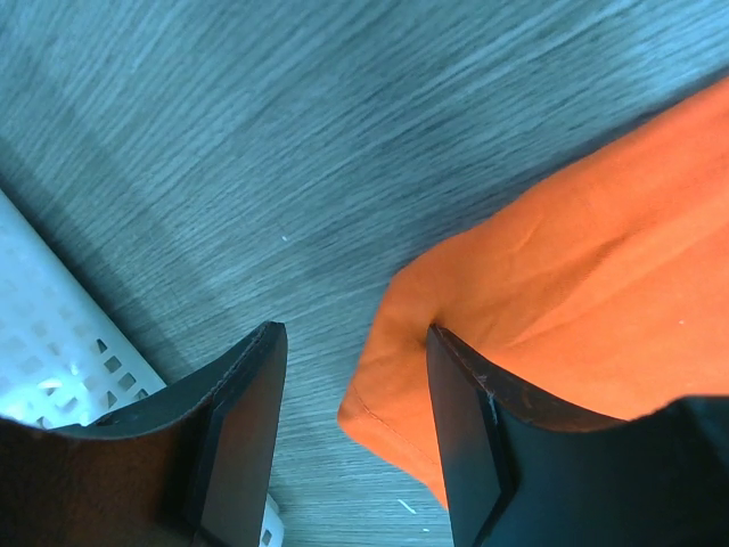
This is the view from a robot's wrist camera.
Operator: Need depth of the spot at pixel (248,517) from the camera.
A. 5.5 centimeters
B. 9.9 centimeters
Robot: B.
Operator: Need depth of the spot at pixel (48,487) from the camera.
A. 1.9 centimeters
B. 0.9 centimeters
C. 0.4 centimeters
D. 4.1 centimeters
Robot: D.
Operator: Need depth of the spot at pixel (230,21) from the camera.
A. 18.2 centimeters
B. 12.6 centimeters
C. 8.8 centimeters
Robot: B.
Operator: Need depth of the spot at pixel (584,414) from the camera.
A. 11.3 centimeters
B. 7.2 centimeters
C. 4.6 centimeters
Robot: B.
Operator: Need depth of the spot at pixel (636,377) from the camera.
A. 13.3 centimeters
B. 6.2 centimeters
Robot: A.
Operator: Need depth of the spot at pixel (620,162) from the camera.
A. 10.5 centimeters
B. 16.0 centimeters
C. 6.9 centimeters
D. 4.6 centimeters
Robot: A.
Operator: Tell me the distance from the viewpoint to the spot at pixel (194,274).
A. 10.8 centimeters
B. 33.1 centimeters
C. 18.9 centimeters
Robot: C.
